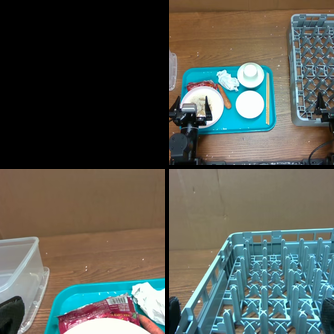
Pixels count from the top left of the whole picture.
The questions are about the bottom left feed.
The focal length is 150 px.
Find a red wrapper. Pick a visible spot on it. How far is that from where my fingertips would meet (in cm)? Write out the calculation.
Where the fingertips would meet: at (94, 304), depth ≈ 9.5 cm
Red wrapper: at (100, 309), depth ≈ 25.5 cm
Ahead = object depth - fingertip depth = 25.5 - 9.5 = 16.0 cm
Right of the fingertips ≈ 0.8 cm
Down from the fingertips ≈ 6.5 cm
Distance = sqrt(ahead^2 + right^2 + down^2) = sqrt(16.0^2 + 0.8^2 + 6.5^2) = 17.3 cm
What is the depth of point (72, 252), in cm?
49.1
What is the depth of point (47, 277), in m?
0.380
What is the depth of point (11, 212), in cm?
57.4
